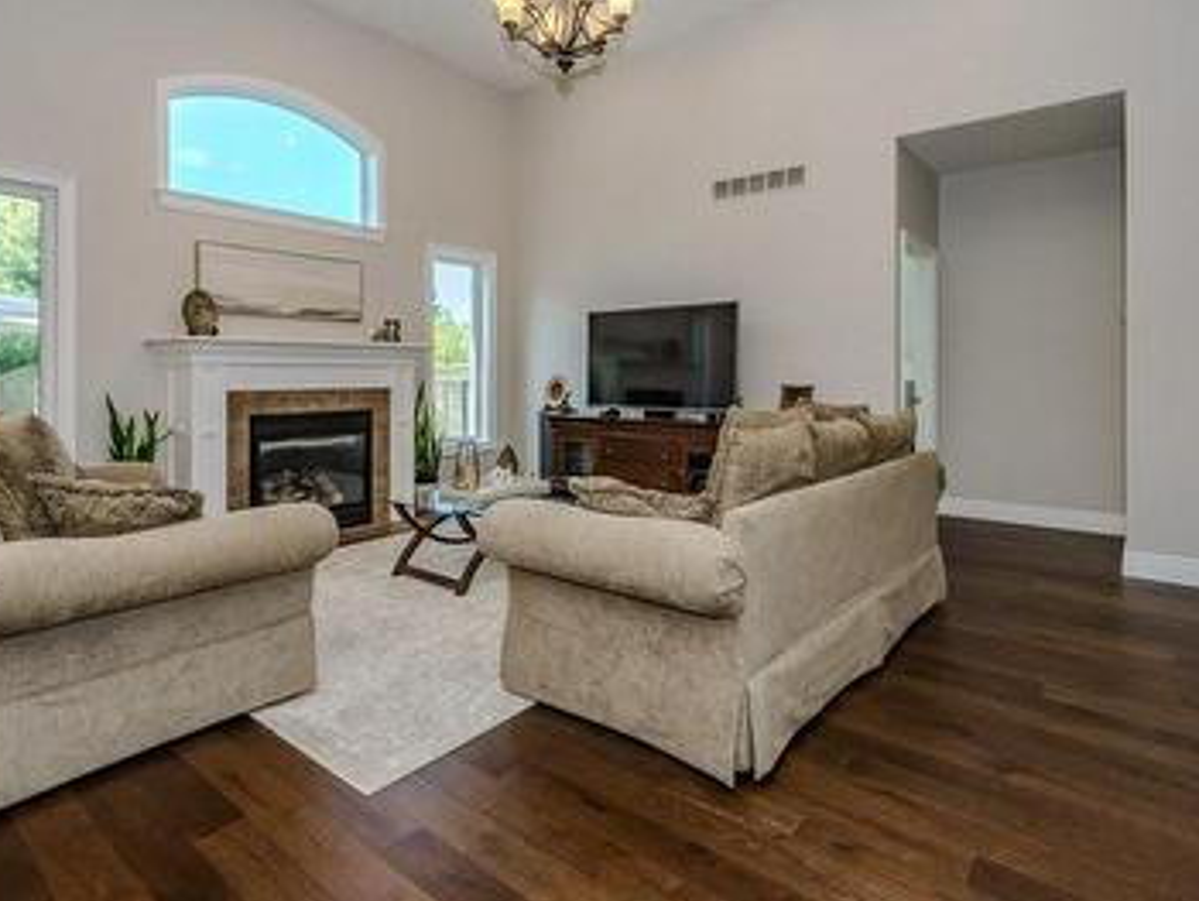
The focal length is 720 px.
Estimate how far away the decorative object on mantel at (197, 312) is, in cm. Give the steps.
Edges: (199, 287), (199, 337)
True size ≈ 32.1 cm
Size in the image = 337 − 287 = 50 px
Distance = focal length × true size / size in the image = 720 × 32.1 / 50 = 462.2 cm
